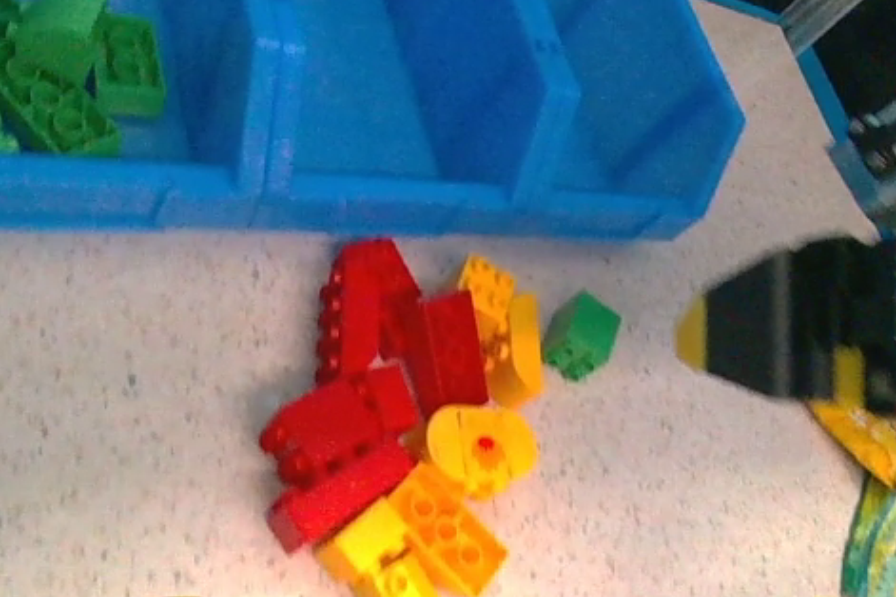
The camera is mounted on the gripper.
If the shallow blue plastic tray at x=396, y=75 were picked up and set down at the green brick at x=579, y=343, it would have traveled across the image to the right.
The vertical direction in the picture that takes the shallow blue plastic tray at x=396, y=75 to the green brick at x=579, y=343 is down.
